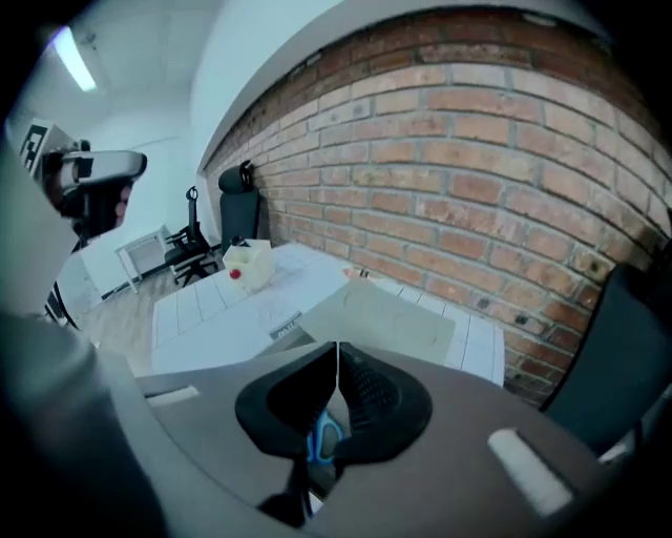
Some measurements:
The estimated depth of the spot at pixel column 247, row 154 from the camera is 75.9 centimeters.
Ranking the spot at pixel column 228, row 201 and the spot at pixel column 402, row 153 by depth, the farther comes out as the spot at pixel column 228, row 201.
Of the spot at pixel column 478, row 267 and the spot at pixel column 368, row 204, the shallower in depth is the spot at pixel column 478, row 267.
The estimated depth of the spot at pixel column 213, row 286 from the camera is 42.4 centimeters.
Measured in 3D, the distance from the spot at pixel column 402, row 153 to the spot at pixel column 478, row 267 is 30.2 centimeters.
